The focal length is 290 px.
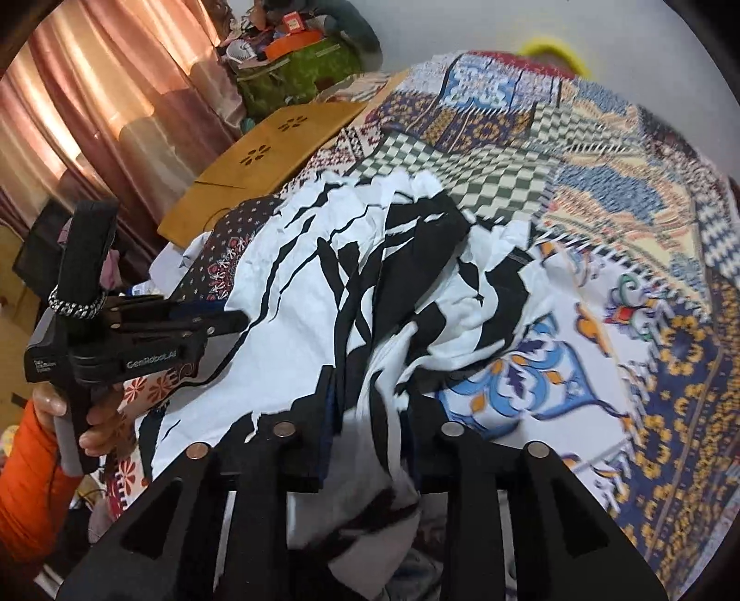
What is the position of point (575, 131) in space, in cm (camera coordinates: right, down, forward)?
(30.9, -25.5, 26.3)

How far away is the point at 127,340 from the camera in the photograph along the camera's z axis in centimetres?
12.1

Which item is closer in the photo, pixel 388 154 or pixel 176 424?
pixel 176 424

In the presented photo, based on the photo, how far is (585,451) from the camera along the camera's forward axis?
0.282ft

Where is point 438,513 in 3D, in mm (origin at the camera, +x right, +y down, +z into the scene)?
(32, 84, 92)

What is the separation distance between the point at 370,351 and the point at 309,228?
0.360 feet

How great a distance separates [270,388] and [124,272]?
1.622 meters

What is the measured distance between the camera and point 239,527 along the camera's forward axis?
0.137 ft

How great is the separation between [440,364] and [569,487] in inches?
3.17

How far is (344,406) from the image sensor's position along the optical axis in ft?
0.346

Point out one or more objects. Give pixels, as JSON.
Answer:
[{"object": "patchwork bedspread", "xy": [601, 194]}]

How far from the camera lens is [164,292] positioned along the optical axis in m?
0.552

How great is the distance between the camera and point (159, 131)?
96.4 cm

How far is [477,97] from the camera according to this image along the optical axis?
1.174 ft

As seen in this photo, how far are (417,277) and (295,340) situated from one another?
81mm

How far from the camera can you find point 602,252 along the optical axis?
0.430ft

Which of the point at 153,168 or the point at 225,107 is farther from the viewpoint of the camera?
the point at 225,107
